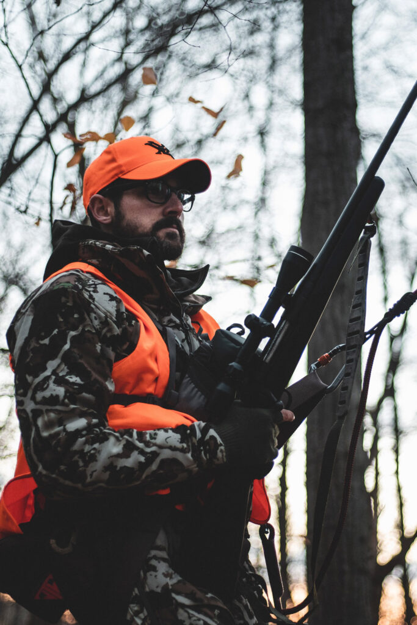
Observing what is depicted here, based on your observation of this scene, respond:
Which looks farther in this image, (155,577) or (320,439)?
(320,439)

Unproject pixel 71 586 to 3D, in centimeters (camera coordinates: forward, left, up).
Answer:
(179, 46, -92)

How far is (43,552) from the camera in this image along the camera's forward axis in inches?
73.0

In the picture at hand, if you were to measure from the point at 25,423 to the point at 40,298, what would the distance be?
0.48 metres

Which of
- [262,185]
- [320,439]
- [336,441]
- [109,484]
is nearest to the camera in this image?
[109,484]

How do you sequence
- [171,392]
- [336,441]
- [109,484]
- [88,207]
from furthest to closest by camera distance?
[88,207]
[336,441]
[171,392]
[109,484]

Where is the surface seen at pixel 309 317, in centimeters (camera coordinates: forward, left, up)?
(228, -43, -2)

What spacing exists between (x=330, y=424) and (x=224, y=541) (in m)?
2.12

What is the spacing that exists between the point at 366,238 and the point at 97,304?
122 centimetres

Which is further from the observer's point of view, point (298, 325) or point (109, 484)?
point (298, 325)

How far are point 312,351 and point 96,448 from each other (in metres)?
2.67

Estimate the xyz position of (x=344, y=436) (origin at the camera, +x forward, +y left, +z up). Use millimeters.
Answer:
(3779, -957, -877)

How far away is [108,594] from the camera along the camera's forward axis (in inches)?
68.0

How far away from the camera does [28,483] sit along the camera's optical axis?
6.47 ft

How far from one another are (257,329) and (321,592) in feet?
7.92

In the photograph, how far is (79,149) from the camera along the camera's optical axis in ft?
22.0

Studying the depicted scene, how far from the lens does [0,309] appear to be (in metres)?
9.16

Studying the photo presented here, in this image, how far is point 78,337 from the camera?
188 centimetres

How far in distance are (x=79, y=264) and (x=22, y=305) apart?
305mm

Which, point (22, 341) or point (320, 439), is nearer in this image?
point (22, 341)

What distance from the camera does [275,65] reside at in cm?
663

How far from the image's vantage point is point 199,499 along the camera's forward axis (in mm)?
2010

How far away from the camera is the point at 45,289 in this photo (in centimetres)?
203
